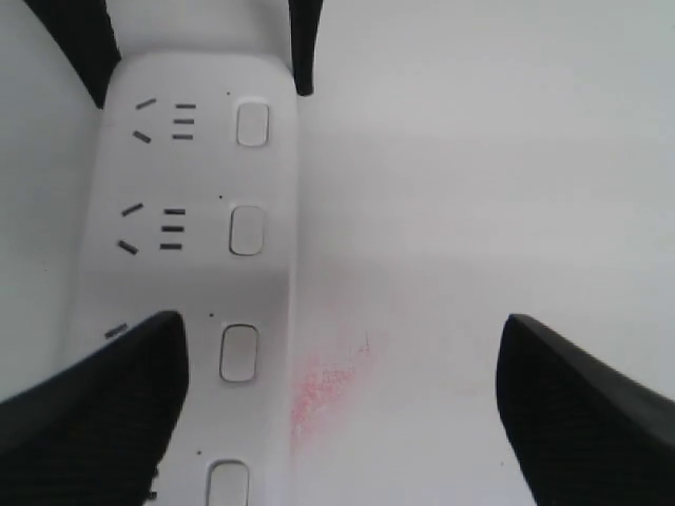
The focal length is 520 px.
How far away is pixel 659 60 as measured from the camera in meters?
0.24

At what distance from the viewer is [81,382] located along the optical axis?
83 millimetres

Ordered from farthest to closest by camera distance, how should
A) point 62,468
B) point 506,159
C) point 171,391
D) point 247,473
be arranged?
point 506,159 > point 247,473 > point 171,391 > point 62,468

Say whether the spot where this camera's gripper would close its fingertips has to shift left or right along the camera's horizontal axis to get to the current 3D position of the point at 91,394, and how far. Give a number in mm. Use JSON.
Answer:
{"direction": "left", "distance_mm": 39}

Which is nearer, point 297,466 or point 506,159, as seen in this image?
point 297,466

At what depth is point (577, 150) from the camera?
229mm

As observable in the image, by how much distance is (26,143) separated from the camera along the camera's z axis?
8.61 inches

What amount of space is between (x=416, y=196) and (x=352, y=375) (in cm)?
7.8

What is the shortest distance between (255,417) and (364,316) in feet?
0.20

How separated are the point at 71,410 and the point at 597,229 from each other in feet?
0.68

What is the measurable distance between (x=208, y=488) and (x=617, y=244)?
7.11 inches

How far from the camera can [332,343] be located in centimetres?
20.1

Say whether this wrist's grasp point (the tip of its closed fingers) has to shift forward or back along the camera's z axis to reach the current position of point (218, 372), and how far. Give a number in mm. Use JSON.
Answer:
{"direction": "forward", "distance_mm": 47}

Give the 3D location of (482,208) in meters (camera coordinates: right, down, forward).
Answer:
(0.062, -0.010, 0.220)

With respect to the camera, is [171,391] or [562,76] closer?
[171,391]

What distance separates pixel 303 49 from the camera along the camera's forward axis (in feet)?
0.63

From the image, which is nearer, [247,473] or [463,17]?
[247,473]

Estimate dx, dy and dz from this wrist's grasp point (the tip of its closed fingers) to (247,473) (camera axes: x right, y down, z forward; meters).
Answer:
(-0.029, 0.040, 0.039)

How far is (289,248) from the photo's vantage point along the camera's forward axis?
0.599ft

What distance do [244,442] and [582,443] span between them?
0.11 m

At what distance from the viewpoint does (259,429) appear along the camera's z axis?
16.3 cm

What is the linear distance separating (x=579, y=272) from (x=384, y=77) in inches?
4.64

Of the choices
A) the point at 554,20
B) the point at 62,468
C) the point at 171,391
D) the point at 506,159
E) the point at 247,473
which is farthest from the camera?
the point at 554,20

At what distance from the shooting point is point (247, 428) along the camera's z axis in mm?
163

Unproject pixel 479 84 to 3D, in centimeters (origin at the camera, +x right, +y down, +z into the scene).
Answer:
(6.5, -6.6, 23.6)

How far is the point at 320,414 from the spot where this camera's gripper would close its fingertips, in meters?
0.08

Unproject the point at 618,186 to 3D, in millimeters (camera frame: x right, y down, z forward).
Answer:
(121, -19, 224)
